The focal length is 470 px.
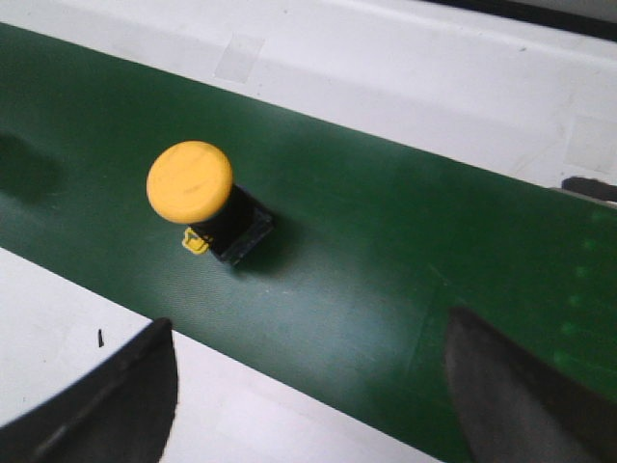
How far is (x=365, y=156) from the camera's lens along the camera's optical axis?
27.3 centimetres

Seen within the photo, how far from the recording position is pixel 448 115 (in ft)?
1.149

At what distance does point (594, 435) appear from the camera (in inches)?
2.54

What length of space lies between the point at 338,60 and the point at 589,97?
184 millimetres

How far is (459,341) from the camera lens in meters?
0.106

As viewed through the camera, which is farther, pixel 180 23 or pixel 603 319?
pixel 180 23

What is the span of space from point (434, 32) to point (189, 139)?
0.707 feet

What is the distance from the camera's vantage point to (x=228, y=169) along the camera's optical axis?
198 millimetres

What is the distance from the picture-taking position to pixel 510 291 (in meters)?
0.237

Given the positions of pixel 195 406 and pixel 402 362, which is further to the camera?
pixel 195 406

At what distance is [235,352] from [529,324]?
14.7 cm

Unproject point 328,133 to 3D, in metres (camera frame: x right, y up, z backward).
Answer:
(0.013, 0.052, -0.282)

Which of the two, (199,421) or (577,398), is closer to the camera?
(577,398)

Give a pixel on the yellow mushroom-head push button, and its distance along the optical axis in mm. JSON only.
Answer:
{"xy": [198, 198], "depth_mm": 191}

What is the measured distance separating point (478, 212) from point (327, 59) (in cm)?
19.6

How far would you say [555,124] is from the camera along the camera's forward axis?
33.6cm

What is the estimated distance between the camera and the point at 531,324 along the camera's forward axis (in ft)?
0.756

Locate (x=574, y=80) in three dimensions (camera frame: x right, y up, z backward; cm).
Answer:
(19.3, 10.1, -34.5)
